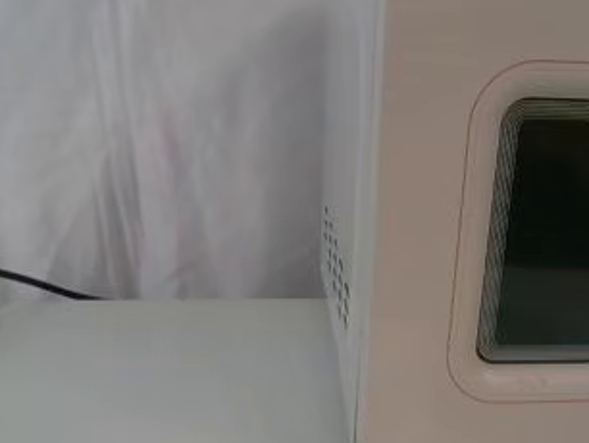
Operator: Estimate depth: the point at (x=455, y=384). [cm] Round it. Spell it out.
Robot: Thirty-five centimetres
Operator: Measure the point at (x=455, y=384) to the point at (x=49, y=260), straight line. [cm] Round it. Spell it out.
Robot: Forty-four centimetres
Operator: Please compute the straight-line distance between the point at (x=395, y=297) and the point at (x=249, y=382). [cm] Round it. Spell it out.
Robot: Nineteen centimetres
